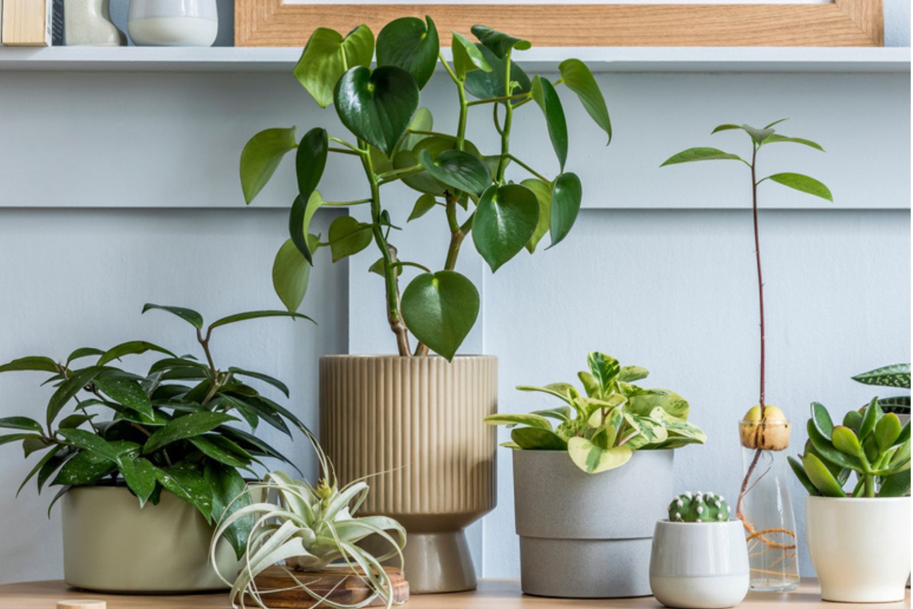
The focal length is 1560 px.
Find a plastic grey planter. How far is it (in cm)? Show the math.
Pixel: (588, 523)
Opposite edges: (520, 551), (670, 488)
Size in the image = sqrt((670 - 520)**2 + (551 - 488)**2) = 163 px
Real size ~ 13.8 cm
Distance from the camera = focal length * real size / size in the image = 1560 * 13.8 / 163 = 132.1 cm
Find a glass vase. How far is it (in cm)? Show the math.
Pixel: (767, 507)
Opposite edges: (762, 421), (774, 589)
Size in the image = sqrt((774 - 762)**2 + (589 - 421)**2) = 168 px
Real size ~ 15.0 cm
Distance from the camera = focal length * real size / size in the image = 1560 * 15.0 / 168 = 139.3 cm
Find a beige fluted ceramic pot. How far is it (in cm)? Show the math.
Pixel: (417, 450)
Opposite edges: (383, 356), (467, 589)
Size in the image = sqrt((467 - 383)**2 + (589 - 356)**2) = 248 px
Real size ~ 21.7 cm
Distance from the camera = focal length * real size / size in the image = 1560 * 21.7 / 248 = 136.5 cm
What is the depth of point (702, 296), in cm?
157.3
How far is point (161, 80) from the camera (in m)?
1.55
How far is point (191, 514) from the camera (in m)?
1.33
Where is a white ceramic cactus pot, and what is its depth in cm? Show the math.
Pixel: (859, 547)
Opposite edges: (829, 497), (893, 601)
Size in the image = sqrt((893 - 829)**2 + (601 - 497)**2) = 122 px
Real size ~ 10.2 cm
Distance from the camera = focal length * real size / size in the image = 1560 * 10.2 / 122 = 130.4 cm
